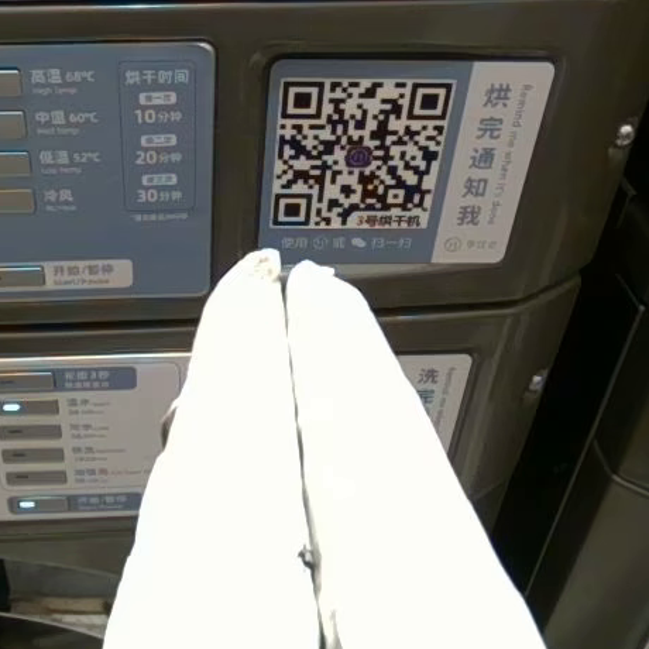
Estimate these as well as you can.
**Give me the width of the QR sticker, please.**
About 62 millimeters, judging by the image.

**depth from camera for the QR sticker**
Approximately 335 millimeters.

